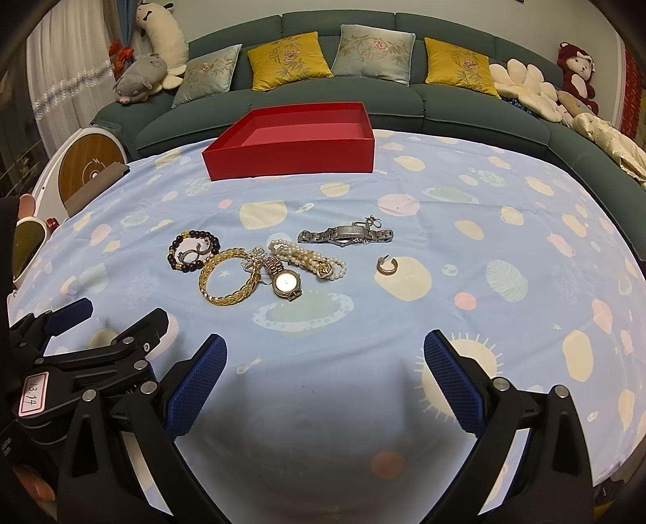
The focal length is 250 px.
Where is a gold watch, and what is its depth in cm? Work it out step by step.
Pixel: (286, 281)
Opposite edges: (277, 258), (292, 300)
Size in pixels = √((292 − 277)² + (300 − 258)²) = 45 px
Physical size ≈ 3.6 cm
Distance from the camera = focal length × physical size / size in pixels = 250 × 3.6 / 45 = 20.0 cm
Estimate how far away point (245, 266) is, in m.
0.213
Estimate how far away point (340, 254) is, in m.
0.215
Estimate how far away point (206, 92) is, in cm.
103.1
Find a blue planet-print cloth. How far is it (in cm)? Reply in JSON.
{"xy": [326, 419], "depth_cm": 12.5}
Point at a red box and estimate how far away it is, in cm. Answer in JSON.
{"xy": [277, 133], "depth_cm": 44.4}
